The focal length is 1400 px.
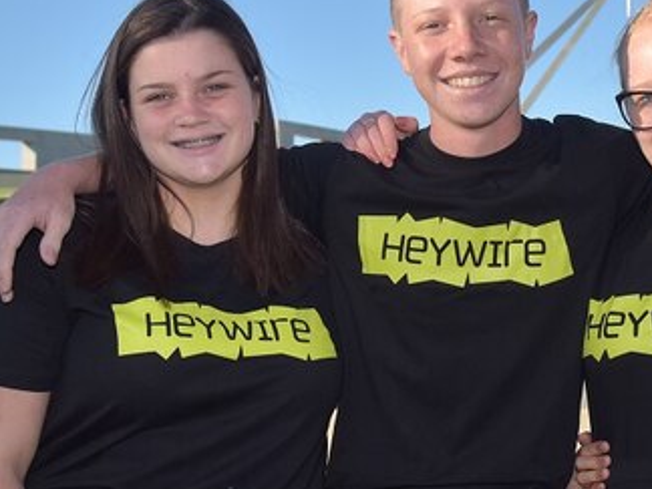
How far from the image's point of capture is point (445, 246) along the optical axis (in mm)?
2890

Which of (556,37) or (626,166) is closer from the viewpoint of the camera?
(626,166)

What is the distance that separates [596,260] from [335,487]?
72 cm

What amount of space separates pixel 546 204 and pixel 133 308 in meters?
0.89

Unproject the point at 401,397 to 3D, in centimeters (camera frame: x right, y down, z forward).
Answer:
(15, 31, 282)

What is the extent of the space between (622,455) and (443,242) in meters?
0.58

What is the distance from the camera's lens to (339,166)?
123 inches

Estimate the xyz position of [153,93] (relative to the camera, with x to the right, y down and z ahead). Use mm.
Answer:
(-330, -294, 2785)

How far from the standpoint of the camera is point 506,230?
2.91 meters

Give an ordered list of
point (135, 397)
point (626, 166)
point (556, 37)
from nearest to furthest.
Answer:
point (135, 397), point (626, 166), point (556, 37)

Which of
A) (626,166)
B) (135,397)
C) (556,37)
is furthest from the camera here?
(556,37)

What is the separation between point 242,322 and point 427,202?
518 millimetres

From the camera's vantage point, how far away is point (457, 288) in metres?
2.85

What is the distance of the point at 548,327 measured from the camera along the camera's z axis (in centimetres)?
285

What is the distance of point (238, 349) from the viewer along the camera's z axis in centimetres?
266

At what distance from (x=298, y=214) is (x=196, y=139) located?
0.35 m

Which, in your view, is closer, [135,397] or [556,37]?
[135,397]

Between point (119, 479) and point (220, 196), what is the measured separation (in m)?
0.58

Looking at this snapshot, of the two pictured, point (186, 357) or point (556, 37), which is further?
point (556, 37)

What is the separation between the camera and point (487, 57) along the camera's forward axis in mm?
2937

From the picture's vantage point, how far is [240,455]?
266cm

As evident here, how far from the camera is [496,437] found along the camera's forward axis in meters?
2.77

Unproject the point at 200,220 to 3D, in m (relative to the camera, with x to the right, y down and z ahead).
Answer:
(-0.24, -0.05, 2.83)
